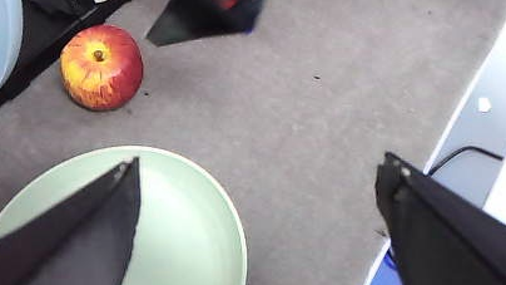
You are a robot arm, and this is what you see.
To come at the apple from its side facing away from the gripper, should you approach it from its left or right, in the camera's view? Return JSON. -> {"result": "left"}
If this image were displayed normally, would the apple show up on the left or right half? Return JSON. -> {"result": "left"}
